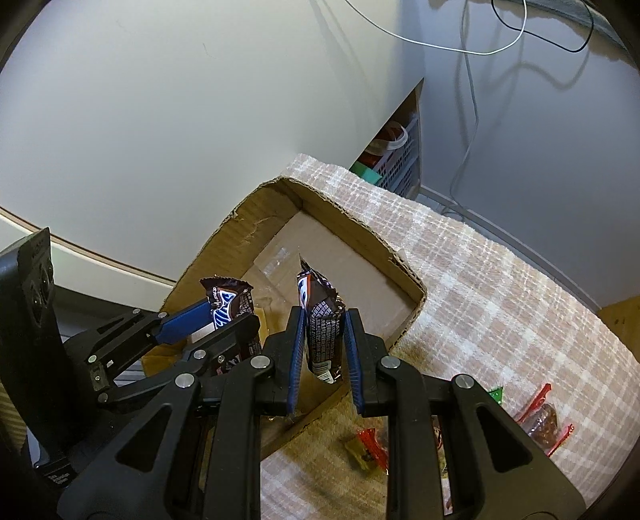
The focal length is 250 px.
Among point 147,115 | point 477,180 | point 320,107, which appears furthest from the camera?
point 477,180

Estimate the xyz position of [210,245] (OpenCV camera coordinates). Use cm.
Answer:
(-10.5, -0.9, 21.9)

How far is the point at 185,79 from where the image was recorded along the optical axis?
0.485 feet

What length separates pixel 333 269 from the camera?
0.23 m

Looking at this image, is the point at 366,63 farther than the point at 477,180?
No

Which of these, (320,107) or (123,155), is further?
(320,107)

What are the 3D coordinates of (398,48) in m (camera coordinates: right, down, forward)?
(0.141, -0.377, 0.317)

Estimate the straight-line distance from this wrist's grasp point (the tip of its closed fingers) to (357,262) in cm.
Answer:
10.2

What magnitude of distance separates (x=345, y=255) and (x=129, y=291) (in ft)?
0.75

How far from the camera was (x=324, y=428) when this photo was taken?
186 mm

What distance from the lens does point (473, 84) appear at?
0.36 metres

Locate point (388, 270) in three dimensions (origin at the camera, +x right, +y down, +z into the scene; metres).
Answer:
(0.053, 0.013, 0.190)

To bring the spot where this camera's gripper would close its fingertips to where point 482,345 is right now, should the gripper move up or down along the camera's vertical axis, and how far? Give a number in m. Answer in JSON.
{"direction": "down", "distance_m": 0.040}

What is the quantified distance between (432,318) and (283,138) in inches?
10.03

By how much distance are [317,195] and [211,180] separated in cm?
12.4

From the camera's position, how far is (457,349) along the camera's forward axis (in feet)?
0.56

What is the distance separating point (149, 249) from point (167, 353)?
13.1cm

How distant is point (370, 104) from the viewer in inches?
14.19

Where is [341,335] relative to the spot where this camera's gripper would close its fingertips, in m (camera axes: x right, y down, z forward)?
(0.008, 0.002, -0.016)

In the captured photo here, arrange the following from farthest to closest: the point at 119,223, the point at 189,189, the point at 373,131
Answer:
the point at 373,131
the point at 189,189
the point at 119,223

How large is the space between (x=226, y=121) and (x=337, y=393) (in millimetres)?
274

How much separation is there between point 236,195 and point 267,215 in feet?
0.20

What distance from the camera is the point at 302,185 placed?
19.6 cm

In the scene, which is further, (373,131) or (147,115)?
(373,131)

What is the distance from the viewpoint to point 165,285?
242 millimetres

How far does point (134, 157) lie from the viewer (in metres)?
0.15

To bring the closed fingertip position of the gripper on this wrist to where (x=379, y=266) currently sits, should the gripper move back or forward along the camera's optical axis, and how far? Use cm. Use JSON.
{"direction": "forward", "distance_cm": 7.4}
